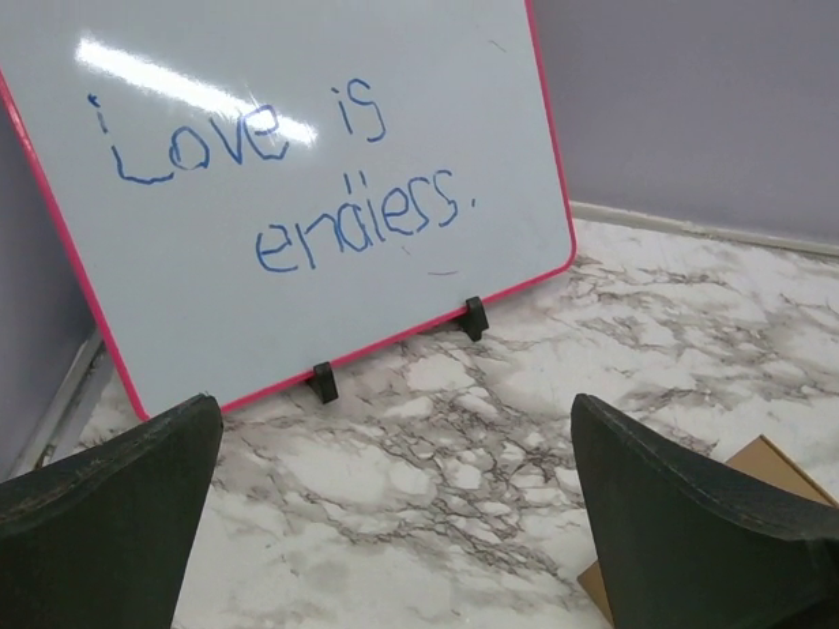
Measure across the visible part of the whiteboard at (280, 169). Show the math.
Physical span ≈ 41.1 cm
Edges: (52, 213), (548, 118)
Span in pixels = sqrt((548 - 52)^2 + (213 - 118)^2) = 505 px
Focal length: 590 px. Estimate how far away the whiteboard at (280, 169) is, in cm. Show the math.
Distance = focal length * physical span / span in pixels = 590 * 41.1 / 505 = 48.0 cm
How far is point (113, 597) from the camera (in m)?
0.097
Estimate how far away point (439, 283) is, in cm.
51.4
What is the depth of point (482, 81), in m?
0.510
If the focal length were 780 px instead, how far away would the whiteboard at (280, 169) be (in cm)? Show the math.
Distance = focal length * physical span / span in pixels = 780 * 41.1 / 505 = 63.5 cm
